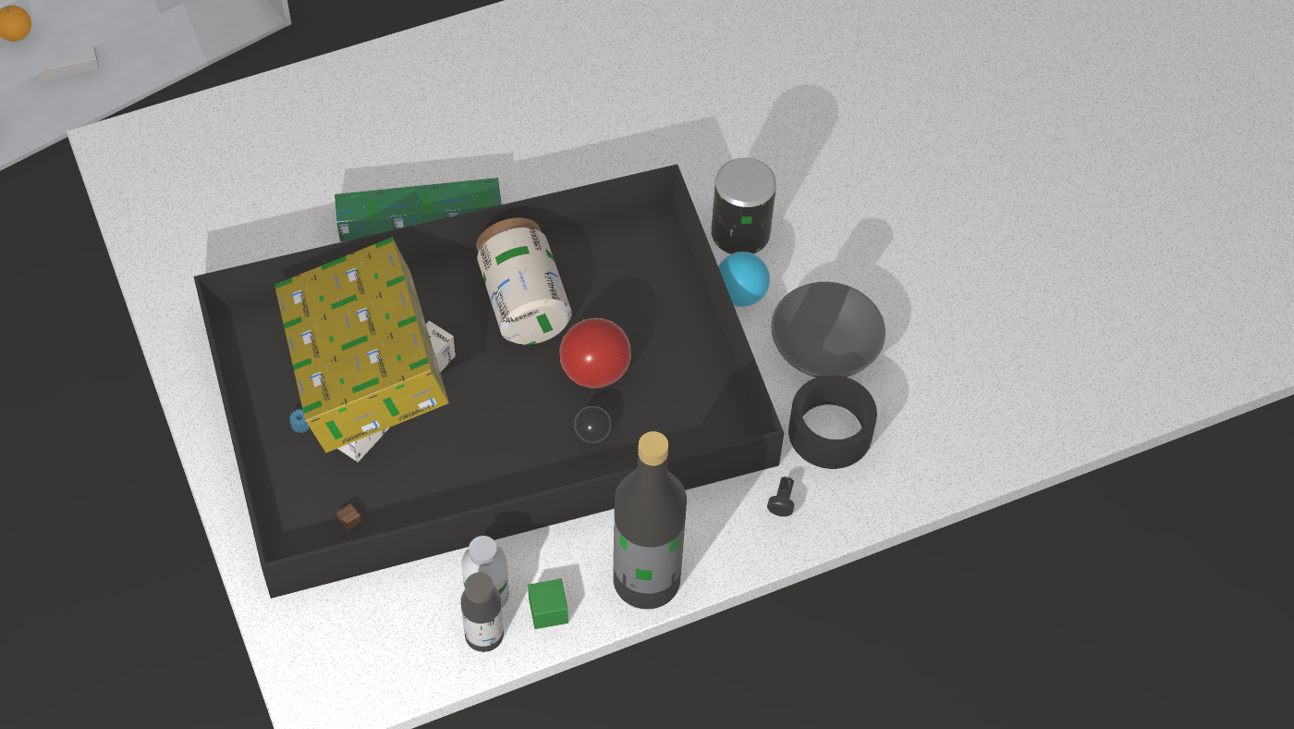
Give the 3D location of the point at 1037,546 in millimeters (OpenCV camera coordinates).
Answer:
(625, 291, 3322)

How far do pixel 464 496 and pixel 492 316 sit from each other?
0.248 meters

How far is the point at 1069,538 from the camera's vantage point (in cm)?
333.0

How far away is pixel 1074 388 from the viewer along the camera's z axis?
2.482m

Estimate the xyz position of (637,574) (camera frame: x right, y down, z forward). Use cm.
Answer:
(-1.0, 22.7, 224.5)

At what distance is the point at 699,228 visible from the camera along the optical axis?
8.215 ft

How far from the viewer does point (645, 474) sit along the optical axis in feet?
6.906

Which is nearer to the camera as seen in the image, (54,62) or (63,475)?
(63,475)

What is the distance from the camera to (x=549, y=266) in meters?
2.465

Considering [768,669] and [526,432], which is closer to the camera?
[526,432]

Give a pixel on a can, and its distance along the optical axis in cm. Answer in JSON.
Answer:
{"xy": [743, 205], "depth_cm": 248.4}

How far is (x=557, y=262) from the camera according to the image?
100.79 inches

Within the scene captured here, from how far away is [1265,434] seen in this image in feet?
11.295

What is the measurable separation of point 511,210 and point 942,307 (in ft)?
1.770

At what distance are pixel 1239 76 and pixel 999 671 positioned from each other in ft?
3.274

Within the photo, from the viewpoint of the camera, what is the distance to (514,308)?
242.6 cm

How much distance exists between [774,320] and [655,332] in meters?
0.145

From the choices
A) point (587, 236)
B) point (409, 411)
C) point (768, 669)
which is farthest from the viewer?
point (768, 669)

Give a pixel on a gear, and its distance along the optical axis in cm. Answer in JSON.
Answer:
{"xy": [299, 421], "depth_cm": 241.0}
